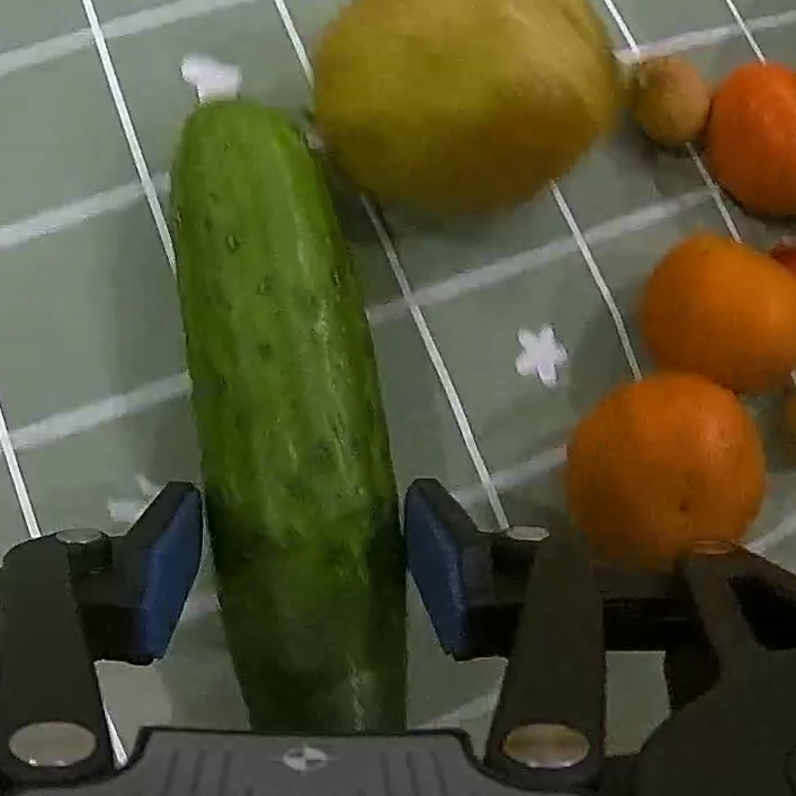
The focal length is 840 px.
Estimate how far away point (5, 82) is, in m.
0.203
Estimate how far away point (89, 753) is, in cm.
6.0
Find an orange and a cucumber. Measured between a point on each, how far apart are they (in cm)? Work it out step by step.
Orange: pixel (669, 461), depth ≈ 15.7 cm
Cucumber: pixel (300, 491), depth ≈ 14.0 cm
Gap across the image ≈ 7.5 cm
Depth gap = 15.7 − 14.0 = 1.7 cm
Straight-line distance = √(gap across the image² + depth gap²) = √(7.5² + 1.7²) = 7.7 cm
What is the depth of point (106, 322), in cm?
18.9
